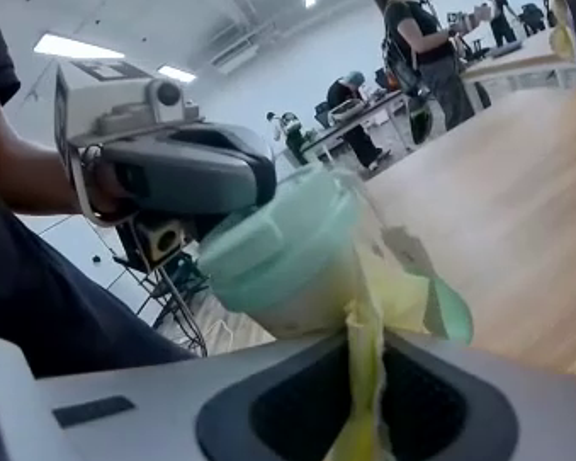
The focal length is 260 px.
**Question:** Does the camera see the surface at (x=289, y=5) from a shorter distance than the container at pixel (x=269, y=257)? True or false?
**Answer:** False

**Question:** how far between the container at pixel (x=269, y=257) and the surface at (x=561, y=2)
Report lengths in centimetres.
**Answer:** 79.6

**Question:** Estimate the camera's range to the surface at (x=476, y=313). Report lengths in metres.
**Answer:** 0.181

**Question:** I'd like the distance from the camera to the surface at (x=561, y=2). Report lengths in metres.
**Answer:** 0.216

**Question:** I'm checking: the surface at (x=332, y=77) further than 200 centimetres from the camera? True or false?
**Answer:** True

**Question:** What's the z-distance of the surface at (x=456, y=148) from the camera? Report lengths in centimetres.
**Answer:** 43.9

